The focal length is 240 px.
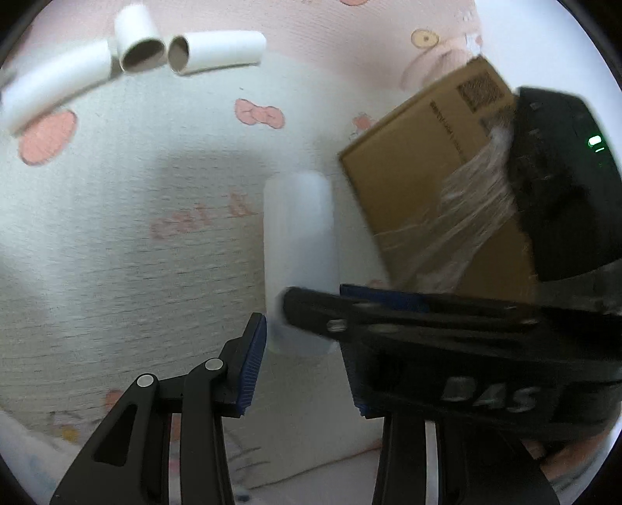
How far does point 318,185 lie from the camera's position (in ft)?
0.490

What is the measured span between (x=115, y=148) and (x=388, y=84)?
1.760 ft

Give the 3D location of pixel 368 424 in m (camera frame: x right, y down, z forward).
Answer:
(0.058, 0.153, 0.178)

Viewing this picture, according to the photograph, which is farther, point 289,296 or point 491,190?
point 491,190

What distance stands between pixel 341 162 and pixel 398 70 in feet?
1.300

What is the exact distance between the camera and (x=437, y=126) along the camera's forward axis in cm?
16.1

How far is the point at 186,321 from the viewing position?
0.117 metres

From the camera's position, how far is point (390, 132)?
20.0cm

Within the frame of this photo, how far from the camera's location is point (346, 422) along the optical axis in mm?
163

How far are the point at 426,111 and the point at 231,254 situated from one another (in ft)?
0.662

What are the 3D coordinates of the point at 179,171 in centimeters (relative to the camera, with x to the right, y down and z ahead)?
(-8.4, -5.8, 13.3)

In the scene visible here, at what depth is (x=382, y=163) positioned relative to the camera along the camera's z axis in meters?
0.217

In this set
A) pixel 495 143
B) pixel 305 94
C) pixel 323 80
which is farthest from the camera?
pixel 323 80

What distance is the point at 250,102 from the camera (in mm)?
186

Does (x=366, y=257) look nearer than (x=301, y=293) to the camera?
No

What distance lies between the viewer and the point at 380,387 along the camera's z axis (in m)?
0.070

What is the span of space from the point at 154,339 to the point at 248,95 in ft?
0.718

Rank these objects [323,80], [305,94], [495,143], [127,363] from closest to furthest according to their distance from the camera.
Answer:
1. [127,363]
2. [495,143]
3. [305,94]
4. [323,80]

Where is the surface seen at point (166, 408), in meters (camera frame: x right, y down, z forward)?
(-0.052, 0.055, 0.064)

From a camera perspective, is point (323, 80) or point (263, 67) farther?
point (323, 80)

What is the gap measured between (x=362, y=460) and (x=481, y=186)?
260mm

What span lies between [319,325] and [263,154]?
0.144m

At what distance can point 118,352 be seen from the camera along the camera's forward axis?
8.8 cm
